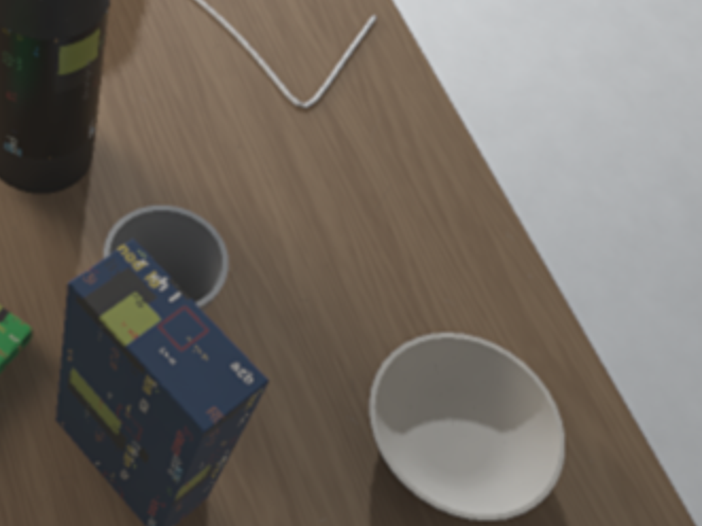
Operator: what is distance of the bowl at (467, 427) to the camera
Report lengths in centimetres. A rough figure will do. Just the number.
Robot: 65
Operator: For the point at (177, 486) and the point at (90, 219), which is farther from the camera?
Robot: point at (90, 219)
Operator: Along the viewing direction, how far away is the point at (594, 319) (centimetres)? A rough figure will do. Just the number.
Robot: 159
Operator: please estimate depth for the point at (393, 454)
Report lengths in centimetres. A rough figure will do. Just the number.
Robot: 62
